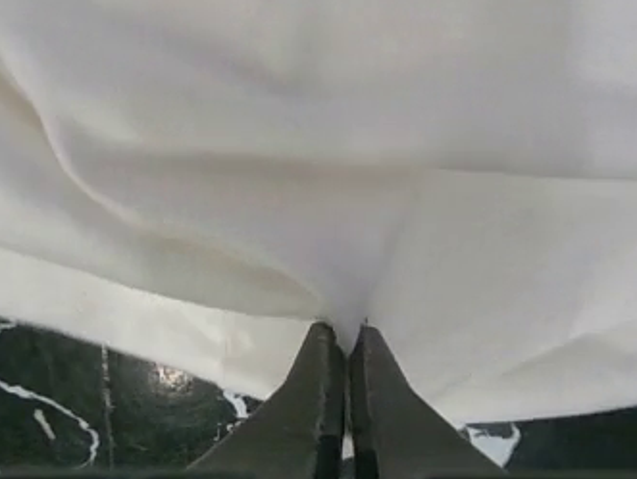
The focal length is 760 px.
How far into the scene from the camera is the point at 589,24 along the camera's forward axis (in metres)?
0.180

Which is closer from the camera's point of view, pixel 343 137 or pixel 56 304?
pixel 343 137

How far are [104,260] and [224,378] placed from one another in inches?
1.96

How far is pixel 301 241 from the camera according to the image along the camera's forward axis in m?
0.203

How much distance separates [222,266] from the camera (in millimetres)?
207

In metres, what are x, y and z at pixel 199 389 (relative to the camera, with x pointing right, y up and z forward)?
(-0.037, -0.047, 0.235)

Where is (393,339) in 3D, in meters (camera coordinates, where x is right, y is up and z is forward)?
(0.021, -0.028, 0.209)

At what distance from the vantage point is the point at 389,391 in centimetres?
10.8

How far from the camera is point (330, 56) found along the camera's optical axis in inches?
7.53

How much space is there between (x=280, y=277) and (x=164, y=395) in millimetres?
63

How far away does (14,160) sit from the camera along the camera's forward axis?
0.205 m

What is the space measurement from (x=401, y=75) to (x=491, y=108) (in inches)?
0.97

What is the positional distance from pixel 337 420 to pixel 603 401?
140 mm

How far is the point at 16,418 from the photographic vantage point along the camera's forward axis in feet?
0.812

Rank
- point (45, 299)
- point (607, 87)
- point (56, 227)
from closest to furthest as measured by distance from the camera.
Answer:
point (607, 87), point (56, 227), point (45, 299)

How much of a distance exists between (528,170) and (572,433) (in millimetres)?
84

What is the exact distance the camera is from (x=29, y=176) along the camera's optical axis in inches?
8.07

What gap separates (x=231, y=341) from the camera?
0.222 metres

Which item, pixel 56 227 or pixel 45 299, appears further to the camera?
pixel 45 299

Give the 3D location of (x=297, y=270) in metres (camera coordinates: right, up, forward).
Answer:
(-0.005, -0.008, 0.203)

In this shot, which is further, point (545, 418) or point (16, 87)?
point (545, 418)

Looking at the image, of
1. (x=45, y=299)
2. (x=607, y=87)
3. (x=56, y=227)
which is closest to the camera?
(x=607, y=87)

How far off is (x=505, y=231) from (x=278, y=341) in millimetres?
71
